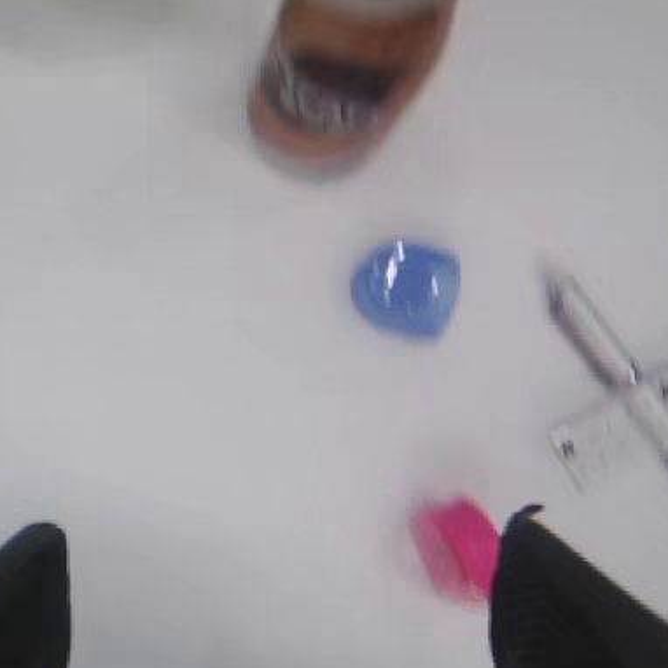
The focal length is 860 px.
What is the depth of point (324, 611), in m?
0.312
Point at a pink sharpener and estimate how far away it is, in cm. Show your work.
Location: (453, 548)
Opposite edges: (450, 499), (465, 602)
Span in pixels = sqrt((465 - 450)^2 + (602 - 499)^2) = 104 px
Real span: about 3.5 cm
Distance = focal length * real span / span in pixels = 860 * 3.5 / 104 = 28.9 cm
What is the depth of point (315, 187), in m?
0.346
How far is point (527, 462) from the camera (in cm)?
33.7
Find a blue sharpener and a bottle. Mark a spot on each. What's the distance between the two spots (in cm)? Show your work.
Blue sharpener: pixel (406, 289), depth: about 32.5 cm
Bottle: pixel (347, 63), depth: about 26.5 cm
Difference across the image: about 7.0 cm
Depth difference = 32.5 - 26.5 = 6.0 cm
Distance = sqrt(difference across the image^2 + depth difference^2) = sqrt(7.0^2 + 6.0^2) = 9.2 cm
